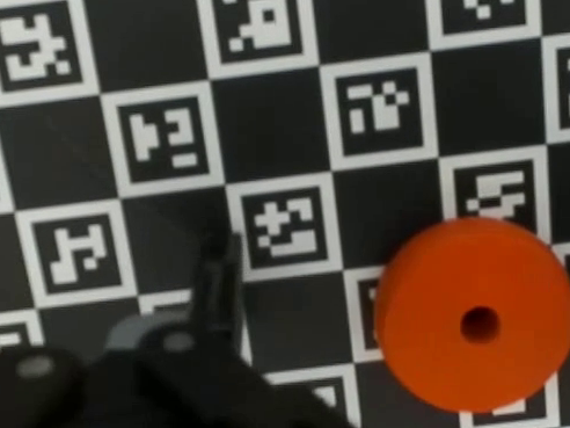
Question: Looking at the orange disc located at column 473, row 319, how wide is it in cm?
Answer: ~3.6cm

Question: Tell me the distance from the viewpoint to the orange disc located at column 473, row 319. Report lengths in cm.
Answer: ~16.1cm

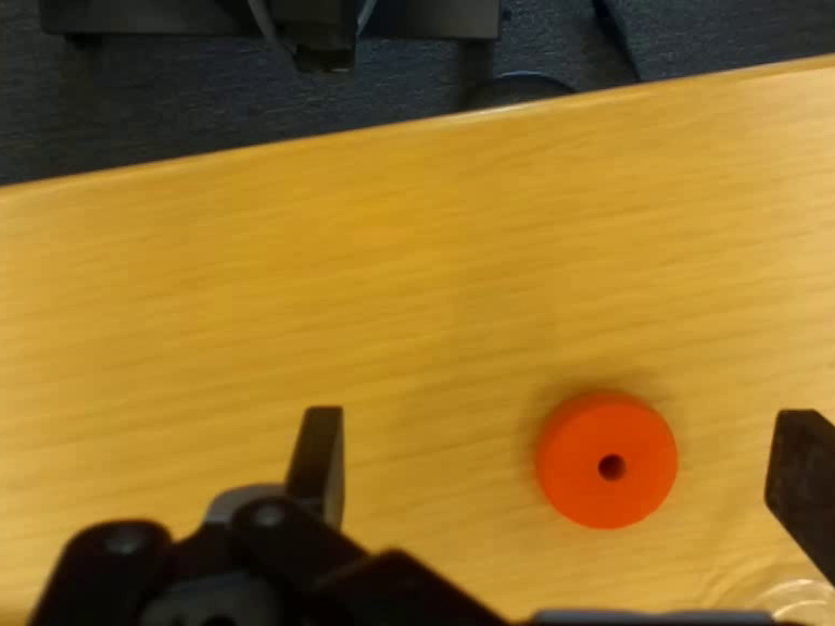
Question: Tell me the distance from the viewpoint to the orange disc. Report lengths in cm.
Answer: ~20.6cm

